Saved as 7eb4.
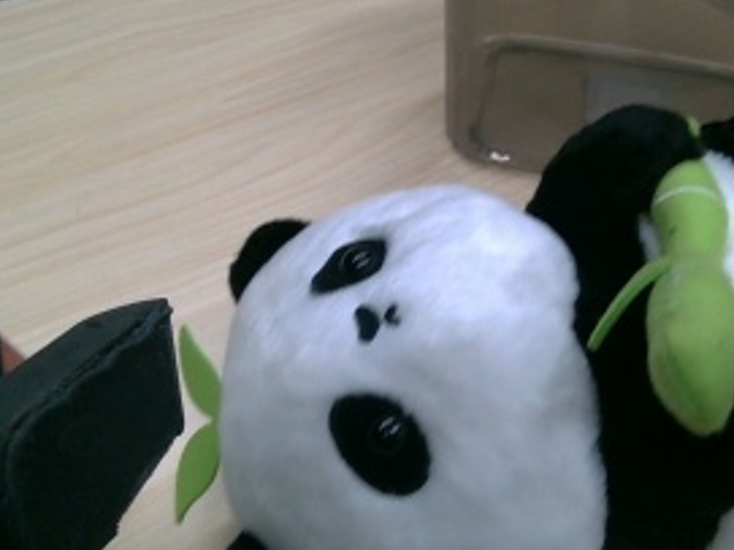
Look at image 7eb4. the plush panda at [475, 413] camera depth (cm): 13.3
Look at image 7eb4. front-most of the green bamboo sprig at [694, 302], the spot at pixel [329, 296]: green bamboo sprig at [694, 302]
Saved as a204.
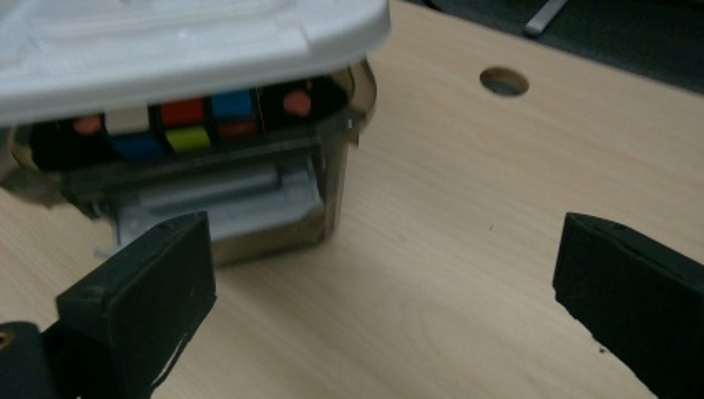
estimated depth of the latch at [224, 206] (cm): 16.8
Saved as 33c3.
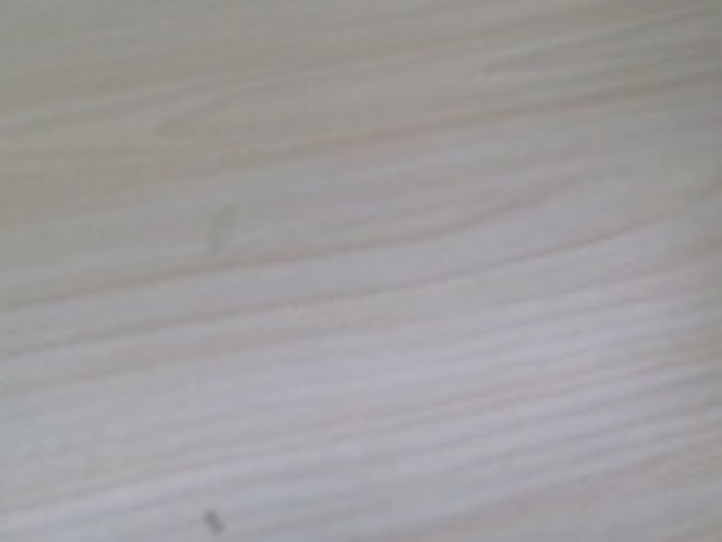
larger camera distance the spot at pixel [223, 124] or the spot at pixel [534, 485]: spot at pixel [223, 124]
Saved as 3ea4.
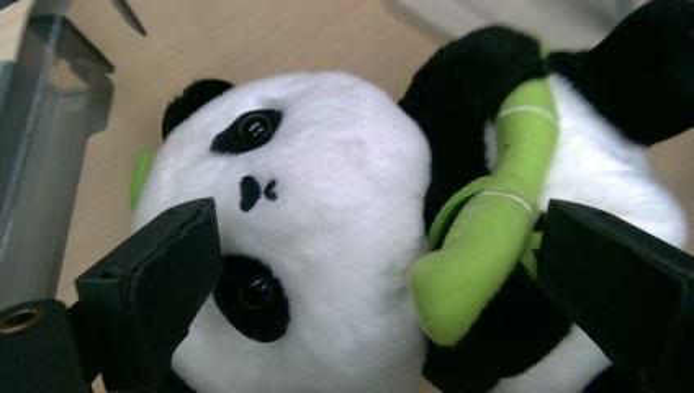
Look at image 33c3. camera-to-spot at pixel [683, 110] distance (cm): 29.7
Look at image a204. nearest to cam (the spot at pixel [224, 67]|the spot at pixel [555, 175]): spot at pixel [224, 67]
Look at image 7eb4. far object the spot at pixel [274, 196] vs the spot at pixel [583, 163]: spot at pixel [274, 196]
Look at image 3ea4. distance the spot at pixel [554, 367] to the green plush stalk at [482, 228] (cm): 5.5
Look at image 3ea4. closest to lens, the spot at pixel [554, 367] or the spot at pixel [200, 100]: spot at pixel [554, 367]
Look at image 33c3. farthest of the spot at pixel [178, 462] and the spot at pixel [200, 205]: spot at pixel [200, 205]
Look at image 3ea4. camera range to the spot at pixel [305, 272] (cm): 9.2
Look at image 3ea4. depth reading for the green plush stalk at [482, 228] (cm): 8.5
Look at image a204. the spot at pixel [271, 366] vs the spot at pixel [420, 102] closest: spot at pixel [271, 366]
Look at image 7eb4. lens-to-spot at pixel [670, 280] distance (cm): 12.2
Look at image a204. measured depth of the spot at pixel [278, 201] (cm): 16.7
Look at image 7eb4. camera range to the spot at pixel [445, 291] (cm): 13.7
